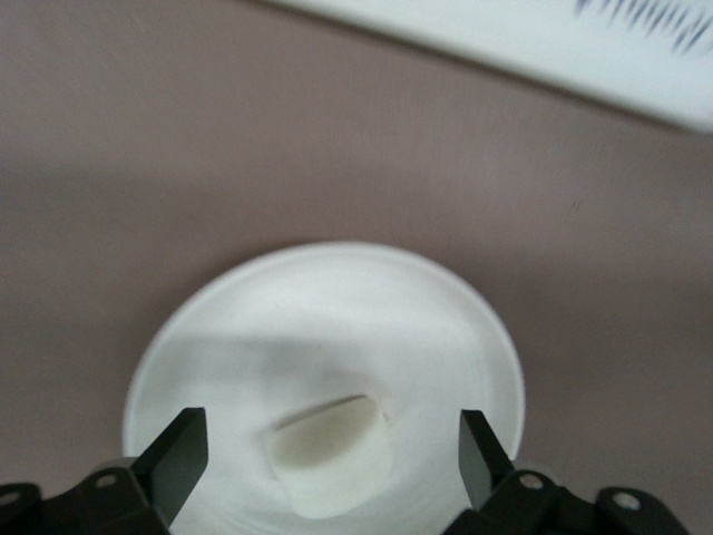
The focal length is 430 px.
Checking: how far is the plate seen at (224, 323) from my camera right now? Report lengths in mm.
~200 mm
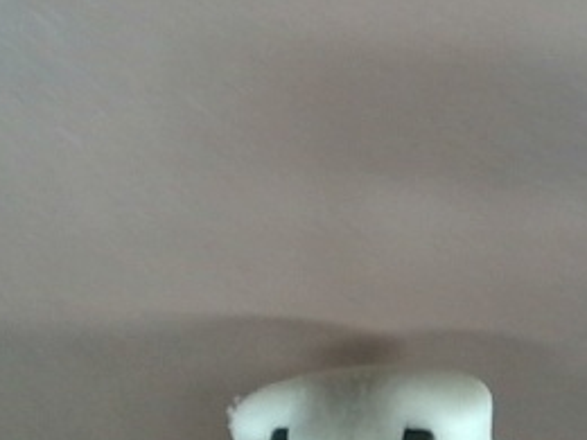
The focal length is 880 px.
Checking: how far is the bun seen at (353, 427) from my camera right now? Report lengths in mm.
~151 mm
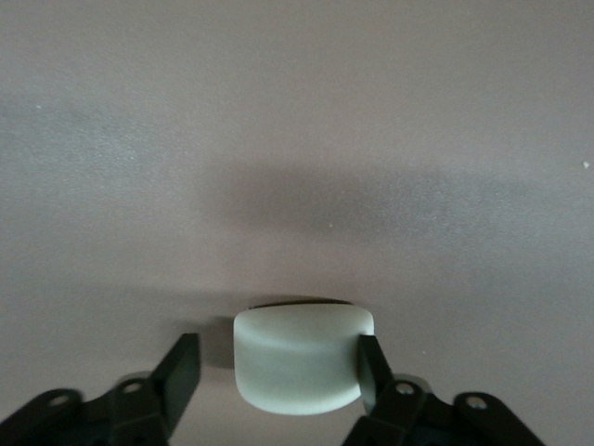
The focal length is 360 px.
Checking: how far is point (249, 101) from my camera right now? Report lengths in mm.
~158 mm
